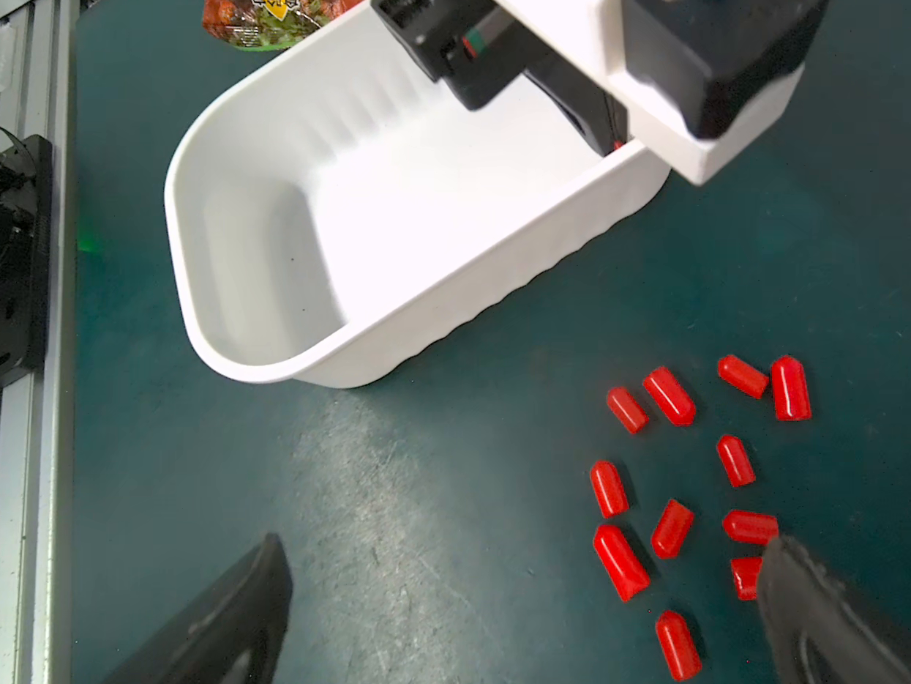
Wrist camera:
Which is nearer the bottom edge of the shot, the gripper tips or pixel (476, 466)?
The gripper tips
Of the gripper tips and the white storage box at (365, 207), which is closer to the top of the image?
The white storage box at (365, 207)
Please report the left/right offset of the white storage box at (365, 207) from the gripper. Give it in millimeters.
95 millimeters to the left
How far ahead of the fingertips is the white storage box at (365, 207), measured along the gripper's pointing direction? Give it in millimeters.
Roughly 230 millimeters
